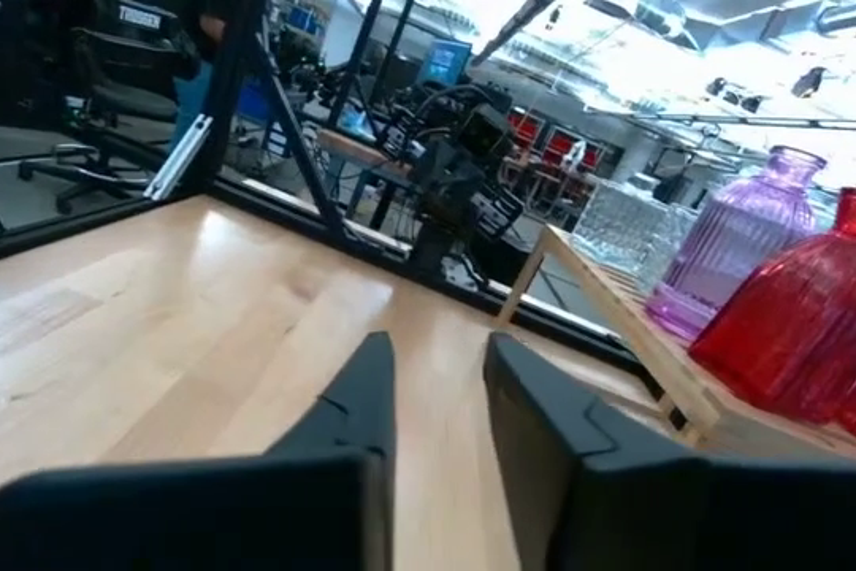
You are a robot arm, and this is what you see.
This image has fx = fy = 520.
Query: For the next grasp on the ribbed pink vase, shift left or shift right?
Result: right
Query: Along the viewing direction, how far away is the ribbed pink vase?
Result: 32 centimetres
